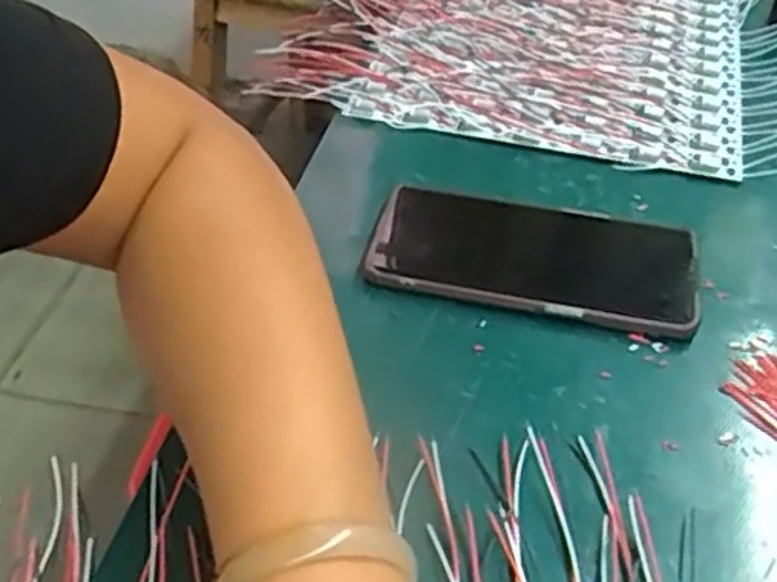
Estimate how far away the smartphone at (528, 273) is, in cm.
45.5
